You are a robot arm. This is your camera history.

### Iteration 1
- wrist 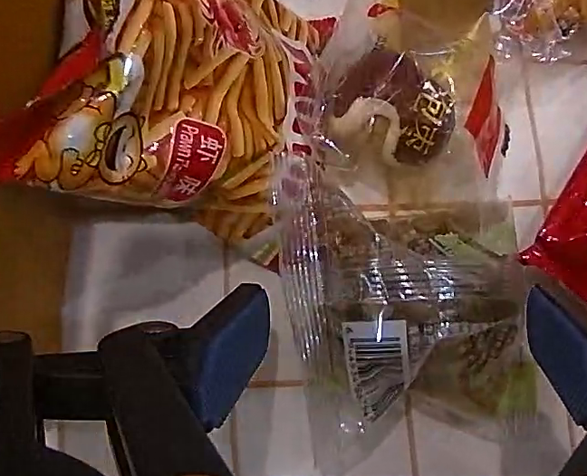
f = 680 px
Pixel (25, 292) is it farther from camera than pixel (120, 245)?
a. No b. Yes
a
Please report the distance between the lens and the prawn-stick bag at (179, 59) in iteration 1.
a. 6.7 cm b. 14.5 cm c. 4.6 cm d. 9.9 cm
b
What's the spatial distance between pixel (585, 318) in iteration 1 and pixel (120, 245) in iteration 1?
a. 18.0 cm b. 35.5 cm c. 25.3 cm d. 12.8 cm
d

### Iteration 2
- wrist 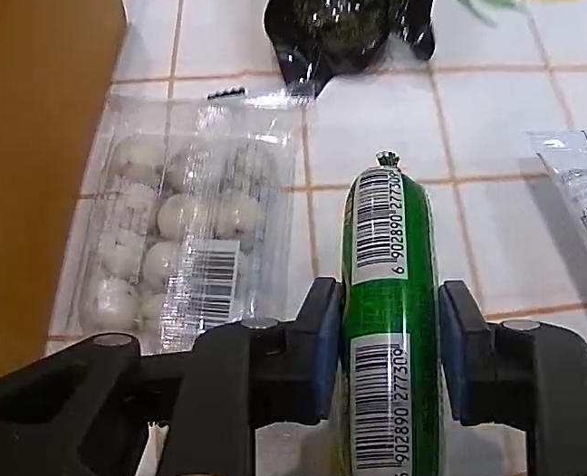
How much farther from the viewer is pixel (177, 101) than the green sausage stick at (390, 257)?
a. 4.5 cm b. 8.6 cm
b

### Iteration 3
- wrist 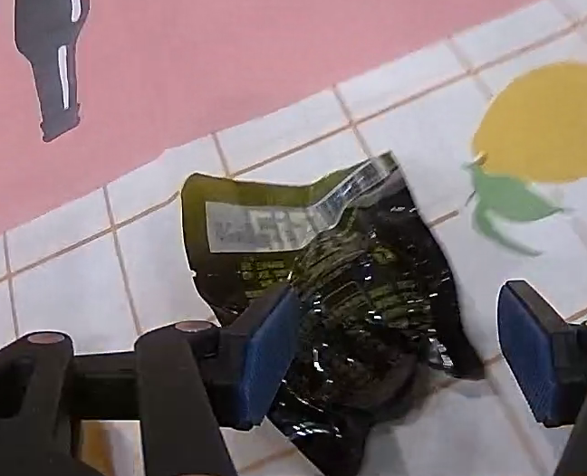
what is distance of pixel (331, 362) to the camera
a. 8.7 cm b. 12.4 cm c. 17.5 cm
c
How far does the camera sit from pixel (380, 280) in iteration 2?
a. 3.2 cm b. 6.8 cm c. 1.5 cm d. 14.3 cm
d
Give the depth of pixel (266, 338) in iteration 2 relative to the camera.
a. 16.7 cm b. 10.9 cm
b
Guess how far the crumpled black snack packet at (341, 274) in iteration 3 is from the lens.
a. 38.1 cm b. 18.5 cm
b
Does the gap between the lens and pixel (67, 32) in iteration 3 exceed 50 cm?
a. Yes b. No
b
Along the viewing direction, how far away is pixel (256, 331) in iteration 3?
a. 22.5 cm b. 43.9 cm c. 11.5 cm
c
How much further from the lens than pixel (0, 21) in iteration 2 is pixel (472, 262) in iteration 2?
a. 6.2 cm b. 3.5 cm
a
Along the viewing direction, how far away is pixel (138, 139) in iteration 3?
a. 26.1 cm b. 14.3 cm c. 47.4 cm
a
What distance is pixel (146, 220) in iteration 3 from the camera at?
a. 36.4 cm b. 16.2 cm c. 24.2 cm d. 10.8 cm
c
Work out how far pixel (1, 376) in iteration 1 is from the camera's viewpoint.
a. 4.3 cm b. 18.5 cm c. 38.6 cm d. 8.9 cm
d
